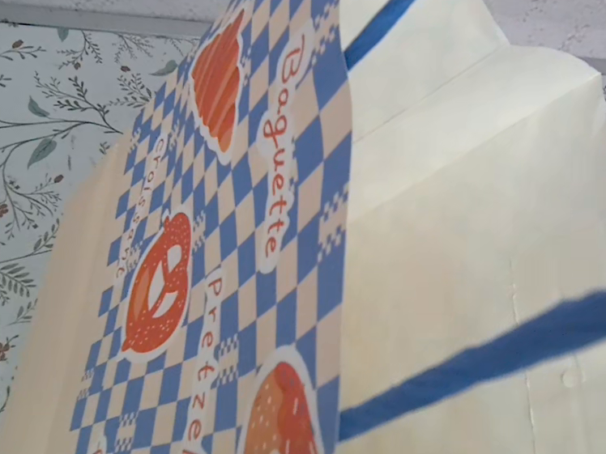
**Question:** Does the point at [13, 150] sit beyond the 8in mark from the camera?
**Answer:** yes

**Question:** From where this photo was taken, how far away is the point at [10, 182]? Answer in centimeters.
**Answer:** 46.7cm

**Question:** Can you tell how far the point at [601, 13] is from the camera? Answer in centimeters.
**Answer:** 58.2cm

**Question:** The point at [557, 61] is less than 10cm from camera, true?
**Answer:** no

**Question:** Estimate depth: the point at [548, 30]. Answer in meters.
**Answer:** 0.600m

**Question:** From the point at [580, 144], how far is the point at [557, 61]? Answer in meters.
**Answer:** 0.035m

